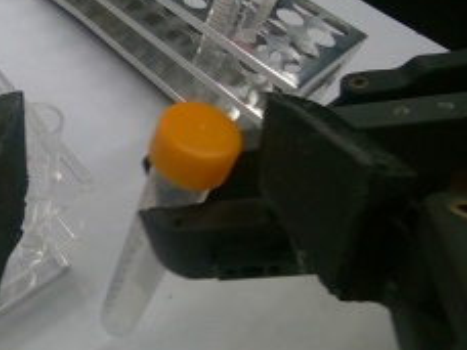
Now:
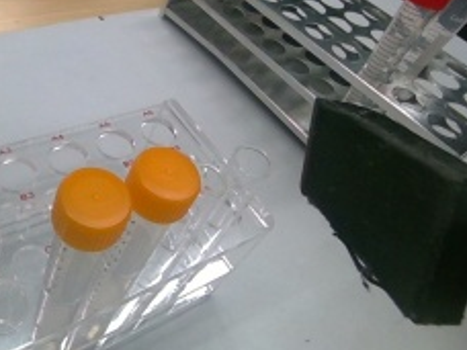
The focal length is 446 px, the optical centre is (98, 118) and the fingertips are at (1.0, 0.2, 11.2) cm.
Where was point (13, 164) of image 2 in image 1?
out of view
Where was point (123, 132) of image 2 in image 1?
out of view
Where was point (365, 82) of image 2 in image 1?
[213, 29]
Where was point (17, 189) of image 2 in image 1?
out of view
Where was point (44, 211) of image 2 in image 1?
out of view
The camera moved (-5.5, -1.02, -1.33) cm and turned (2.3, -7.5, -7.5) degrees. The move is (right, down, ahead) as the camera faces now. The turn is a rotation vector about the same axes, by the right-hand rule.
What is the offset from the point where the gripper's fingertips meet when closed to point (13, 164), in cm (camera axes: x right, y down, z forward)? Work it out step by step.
Same point in image 1: out of view, so can't triangulate
Estimated depth ≈ 18.5 cm
Right of the camera = (x − centre x) × depth ÷ focal length = (13 − 98) × 18.5 ÷ 446 = -3.5 cm
Down from the camera = (y − centre y) × depth ÷ focal length = (164 − 118) × 18.5 ÷ 446 = 1.9 cm
From the fingertips = (right, down, depth) − fingertips = (-3.5, 1.9, 18.5) − (1.0, 0.2, 11.2) = (-4.5, 1.7, 7.3) cm
Between the fingers? no
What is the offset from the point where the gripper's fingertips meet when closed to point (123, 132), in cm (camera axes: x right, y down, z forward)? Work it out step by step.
Same point in image 1: out of view, so can't triangulate
Estimated depth ≈ 20.8 cm
Right of the camera = (x − centre x) × depth ÷ focal length = (123 − 98) × 20.8 ÷ 446 = 1.2 cm
Down from the camera = (y − centre y) × depth ÷ focal length = (132 − 118) × 20.8 ÷ 446 = 0.7 cm
From the fingertips = (right, down, depth) − fingertips = (1.2, 0.7, 20.8) − (1.0, 0.2, 11.2) = (0.2, 0.5, 9.6) cm
Between the fingers? no
